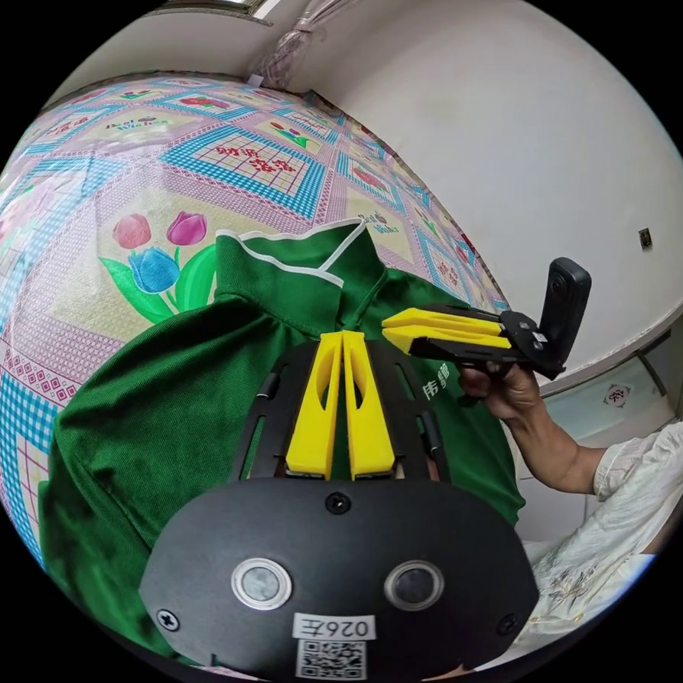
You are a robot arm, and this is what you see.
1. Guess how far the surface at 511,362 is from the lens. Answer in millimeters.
144 mm
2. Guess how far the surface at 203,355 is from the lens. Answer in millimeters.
140 mm
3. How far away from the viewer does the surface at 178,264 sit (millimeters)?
157 mm
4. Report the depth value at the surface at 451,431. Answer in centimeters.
29.4 cm
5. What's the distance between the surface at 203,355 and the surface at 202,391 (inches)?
1.0 in
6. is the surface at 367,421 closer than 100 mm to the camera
Yes
